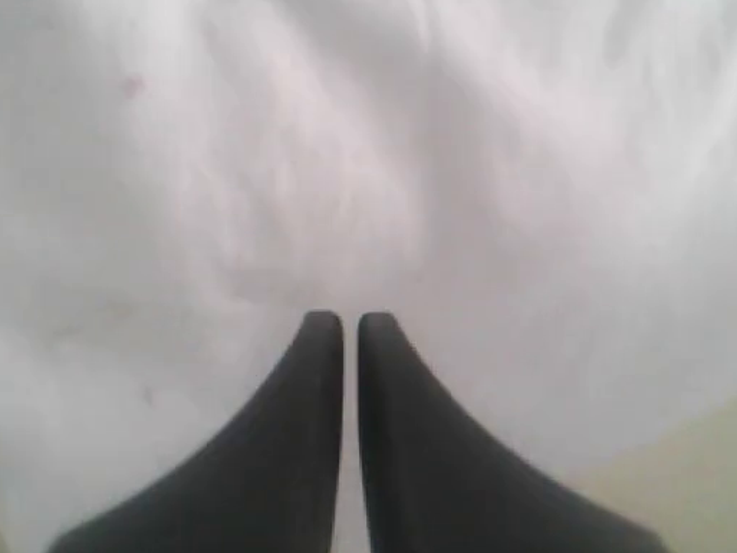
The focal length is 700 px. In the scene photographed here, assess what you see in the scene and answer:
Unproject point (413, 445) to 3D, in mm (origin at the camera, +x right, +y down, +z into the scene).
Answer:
(5, 20, 85)

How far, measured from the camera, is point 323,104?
145mm

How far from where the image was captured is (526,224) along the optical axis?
0.188 meters

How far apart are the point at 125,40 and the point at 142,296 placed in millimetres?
50

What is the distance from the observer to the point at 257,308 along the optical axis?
0.157 m

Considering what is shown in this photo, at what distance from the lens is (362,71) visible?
14.5 centimetres

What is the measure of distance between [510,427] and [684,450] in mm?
93

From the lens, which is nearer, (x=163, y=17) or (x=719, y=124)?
(x=163, y=17)

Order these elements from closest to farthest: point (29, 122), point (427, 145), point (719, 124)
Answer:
point (29, 122), point (427, 145), point (719, 124)

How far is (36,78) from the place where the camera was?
0.118m

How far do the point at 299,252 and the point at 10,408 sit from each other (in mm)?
65

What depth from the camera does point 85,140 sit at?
0.414ft

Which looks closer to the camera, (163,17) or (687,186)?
(163,17)

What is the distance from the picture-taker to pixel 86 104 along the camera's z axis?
124mm

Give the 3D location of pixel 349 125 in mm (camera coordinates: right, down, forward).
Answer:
(-4, -32, 150)

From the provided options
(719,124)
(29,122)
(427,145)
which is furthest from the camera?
(719,124)

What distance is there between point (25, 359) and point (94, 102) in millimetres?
52

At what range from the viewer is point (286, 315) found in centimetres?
16.2

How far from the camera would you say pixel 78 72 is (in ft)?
0.397

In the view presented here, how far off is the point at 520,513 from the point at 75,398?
10.5 cm

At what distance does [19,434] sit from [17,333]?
2.1 cm

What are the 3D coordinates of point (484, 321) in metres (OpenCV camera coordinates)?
(0.032, 0.012, 0.195)
